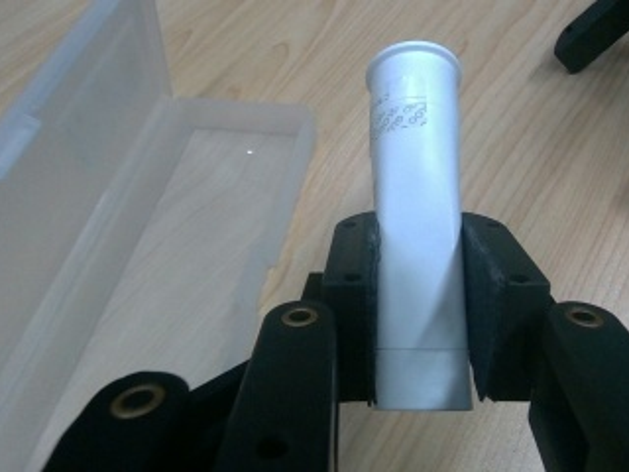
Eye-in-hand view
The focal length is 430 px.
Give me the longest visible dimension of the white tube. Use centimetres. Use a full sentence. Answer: Measured along its longest side, the white tube is about 8.6 cm.
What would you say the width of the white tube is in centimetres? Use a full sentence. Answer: From the image, the width of the white tube is estimated at 1.8 cm.
